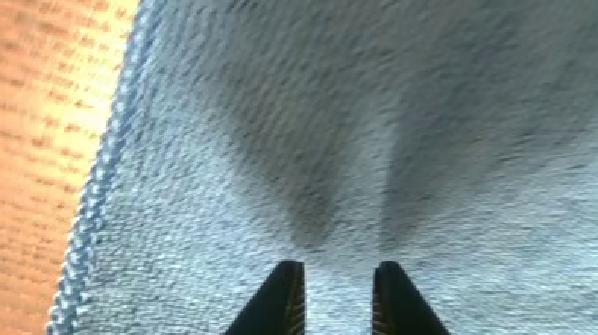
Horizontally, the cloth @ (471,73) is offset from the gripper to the right.
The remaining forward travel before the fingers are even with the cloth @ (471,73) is 17 mm.
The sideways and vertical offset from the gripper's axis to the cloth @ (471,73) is 27 mm to the right and 37 mm up.
